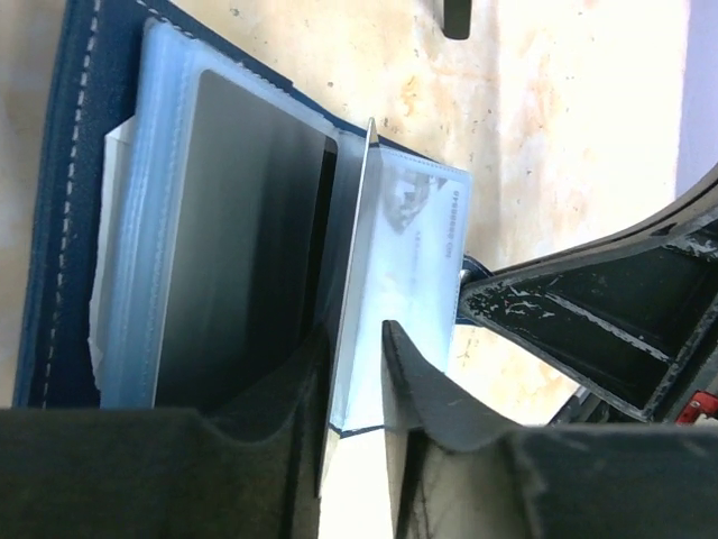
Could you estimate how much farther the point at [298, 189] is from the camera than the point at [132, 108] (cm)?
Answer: 3.9 cm.
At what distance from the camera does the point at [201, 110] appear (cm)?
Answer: 9.5 cm.
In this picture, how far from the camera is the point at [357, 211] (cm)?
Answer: 15.0 cm.
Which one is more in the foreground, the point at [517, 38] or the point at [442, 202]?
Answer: The point at [442, 202].
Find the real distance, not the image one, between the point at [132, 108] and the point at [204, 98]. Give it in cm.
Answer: 1.4 cm.
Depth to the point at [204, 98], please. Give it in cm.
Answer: 9.6 cm.
